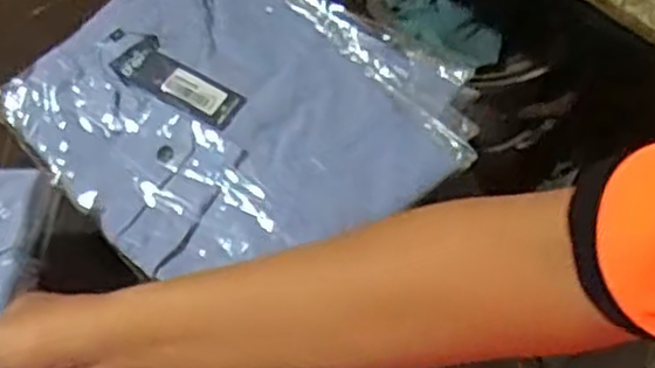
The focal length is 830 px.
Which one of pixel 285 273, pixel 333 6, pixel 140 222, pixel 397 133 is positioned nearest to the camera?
pixel 285 273

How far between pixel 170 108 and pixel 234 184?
3.53 inches

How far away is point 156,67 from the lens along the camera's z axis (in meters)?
0.693

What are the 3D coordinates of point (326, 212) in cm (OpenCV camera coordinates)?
(-0.1, 2.2, 64.6)

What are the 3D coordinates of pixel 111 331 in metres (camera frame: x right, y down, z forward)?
(-0.120, 0.082, 0.458)

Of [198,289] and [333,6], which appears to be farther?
[333,6]

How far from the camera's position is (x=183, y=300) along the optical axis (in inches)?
17.76

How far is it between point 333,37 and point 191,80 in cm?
14.3

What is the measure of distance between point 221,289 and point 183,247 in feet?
0.615

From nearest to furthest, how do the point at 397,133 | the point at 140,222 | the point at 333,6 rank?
the point at 140,222, the point at 397,133, the point at 333,6

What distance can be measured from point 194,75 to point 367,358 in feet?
1.120

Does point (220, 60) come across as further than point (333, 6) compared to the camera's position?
No

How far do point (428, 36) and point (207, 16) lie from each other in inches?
24.87

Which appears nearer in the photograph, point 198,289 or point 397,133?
point 198,289

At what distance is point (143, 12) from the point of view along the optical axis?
728 millimetres

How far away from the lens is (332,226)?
64.1 cm

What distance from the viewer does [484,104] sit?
4.305ft

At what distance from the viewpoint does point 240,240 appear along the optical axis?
2.066ft

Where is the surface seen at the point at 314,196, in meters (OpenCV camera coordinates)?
(-0.011, 0.010, 0.650)

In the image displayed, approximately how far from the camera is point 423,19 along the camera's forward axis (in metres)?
1.301

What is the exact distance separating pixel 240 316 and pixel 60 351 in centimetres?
10.9

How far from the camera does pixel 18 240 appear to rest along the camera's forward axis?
21.62 inches

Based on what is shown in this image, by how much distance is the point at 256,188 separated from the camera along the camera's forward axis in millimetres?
645
